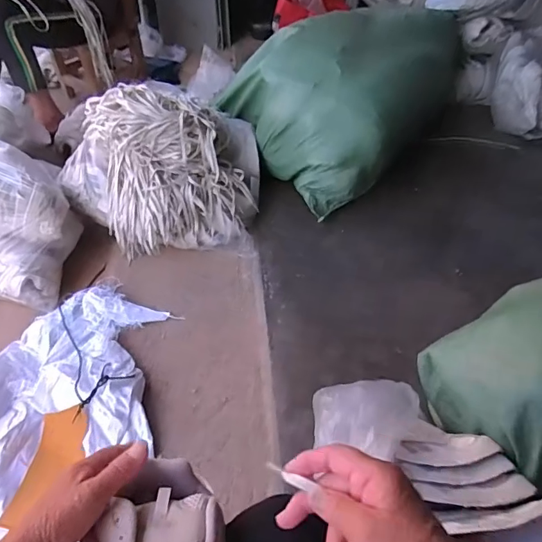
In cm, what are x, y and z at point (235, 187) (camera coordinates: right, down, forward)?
(-10.1, -23.7, 129.5)

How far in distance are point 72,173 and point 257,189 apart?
514 millimetres

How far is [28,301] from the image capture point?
44.84 inches

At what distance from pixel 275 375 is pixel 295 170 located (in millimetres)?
621

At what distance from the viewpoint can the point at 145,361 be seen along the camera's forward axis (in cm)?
103.2

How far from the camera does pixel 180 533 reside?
14.57 inches

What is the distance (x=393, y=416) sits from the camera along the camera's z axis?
29.84 inches

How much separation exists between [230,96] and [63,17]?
2.514ft

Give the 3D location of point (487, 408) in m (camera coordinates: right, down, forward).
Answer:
(0.350, 0.222, 0.743)

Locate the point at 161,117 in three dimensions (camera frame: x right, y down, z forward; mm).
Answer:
(-286, -402, 1199)

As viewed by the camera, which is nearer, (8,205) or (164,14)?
(8,205)

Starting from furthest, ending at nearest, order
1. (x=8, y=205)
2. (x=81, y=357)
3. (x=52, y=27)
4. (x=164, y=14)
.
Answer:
(x=164, y=14) → (x=52, y=27) → (x=8, y=205) → (x=81, y=357)

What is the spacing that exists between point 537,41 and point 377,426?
1688 mm

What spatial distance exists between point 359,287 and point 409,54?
2.433 feet

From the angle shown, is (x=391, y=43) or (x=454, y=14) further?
(x=454, y=14)

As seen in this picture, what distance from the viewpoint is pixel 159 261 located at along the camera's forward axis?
4.120 feet

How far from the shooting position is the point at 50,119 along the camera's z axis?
1.799 metres

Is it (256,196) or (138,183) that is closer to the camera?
(138,183)

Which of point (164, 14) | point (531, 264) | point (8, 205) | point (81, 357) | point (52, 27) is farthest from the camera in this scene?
point (164, 14)

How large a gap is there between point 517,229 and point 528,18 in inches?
33.16

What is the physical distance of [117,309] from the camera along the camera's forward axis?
1.105 meters

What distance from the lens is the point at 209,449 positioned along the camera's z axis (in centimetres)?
90.0

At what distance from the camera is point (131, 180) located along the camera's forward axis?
3.918 ft
